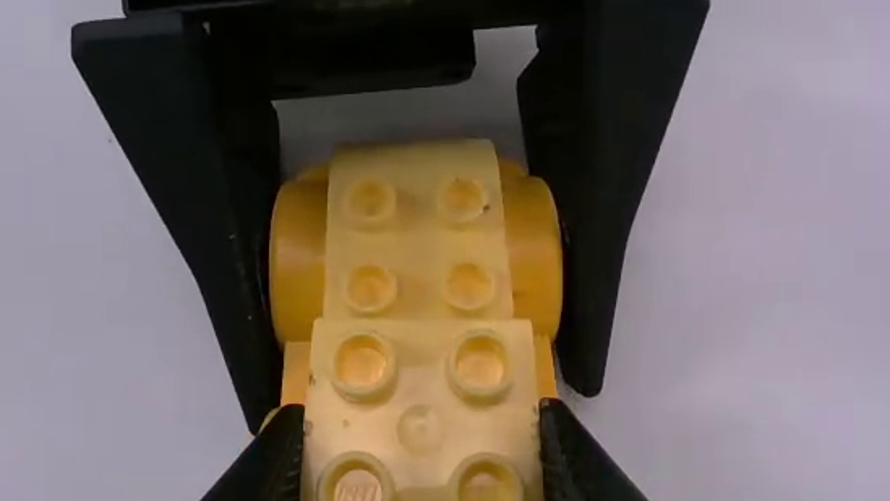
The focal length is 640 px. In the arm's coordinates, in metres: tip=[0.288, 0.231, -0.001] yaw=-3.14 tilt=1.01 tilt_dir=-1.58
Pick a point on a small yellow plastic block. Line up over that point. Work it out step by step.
Small yellow plastic block: at (422, 480)
Going straight down, the gripper lands at: (419, 438)
Gap right in the image ~ 0.001 m
Gap up in the image ~ -0.007 m
Image right, in the arm's axes = (cos(yaw), sin(yaw)) = (cos(-3.14), sin(-3.14)) = (-1.000, -0.002)
Image up, in the arm's axes = (-sin(yaw), cos(yaw)) = (0.002, -1.000)
Move = gap right * image right + gap up * image up = 0.001 * (-1.000, -0.002) + (-0.007) * (0.002, -1.000) = (-0.001, 0.007) m
New position = tip + move = (0.288, 0.231) + (-0.001, 0.007) = (0.287, 0.238) m
Distance to move = sqrt((-0.001)**2 + 0.007**2) = 0.007 m
Lined up before moving (within 0.02 m)? 0.007 < 0.02, so yes
